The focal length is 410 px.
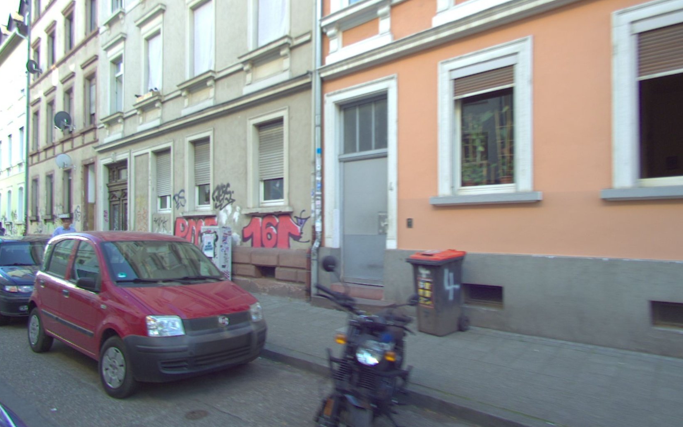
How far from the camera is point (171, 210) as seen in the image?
11.5 metres

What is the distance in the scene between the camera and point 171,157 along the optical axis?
11.6 m

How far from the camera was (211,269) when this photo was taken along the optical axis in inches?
196

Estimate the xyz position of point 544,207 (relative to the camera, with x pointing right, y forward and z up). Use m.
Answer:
(2.56, 5.22, 0.08)

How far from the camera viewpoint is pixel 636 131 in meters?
4.66

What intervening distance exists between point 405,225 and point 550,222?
2.11 meters

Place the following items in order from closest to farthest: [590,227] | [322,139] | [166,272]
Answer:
[590,227], [166,272], [322,139]

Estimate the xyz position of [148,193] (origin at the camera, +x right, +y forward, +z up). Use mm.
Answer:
(-5838, 12470, 570)

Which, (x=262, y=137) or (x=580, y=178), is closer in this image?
(x=580, y=178)

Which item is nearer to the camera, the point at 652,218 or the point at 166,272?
the point at 652,218

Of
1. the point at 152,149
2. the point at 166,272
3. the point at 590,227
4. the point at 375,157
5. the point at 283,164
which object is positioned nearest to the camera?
the point at 590,227

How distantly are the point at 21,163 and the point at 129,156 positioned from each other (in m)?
13.7

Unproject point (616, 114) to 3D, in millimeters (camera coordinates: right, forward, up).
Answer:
(3158, 4778, 1102)

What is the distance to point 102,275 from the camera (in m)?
4.88

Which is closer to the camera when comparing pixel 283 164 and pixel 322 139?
pixel 322 139

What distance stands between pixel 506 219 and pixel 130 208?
11757 millimetres

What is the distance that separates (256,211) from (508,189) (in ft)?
17.1

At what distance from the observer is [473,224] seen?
19.1 ft

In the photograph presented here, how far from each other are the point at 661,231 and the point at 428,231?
9.19 ft

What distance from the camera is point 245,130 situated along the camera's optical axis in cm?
933

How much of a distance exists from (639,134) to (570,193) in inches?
36.0

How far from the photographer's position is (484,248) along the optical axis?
5.71m

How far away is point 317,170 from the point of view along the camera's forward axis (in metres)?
7.57
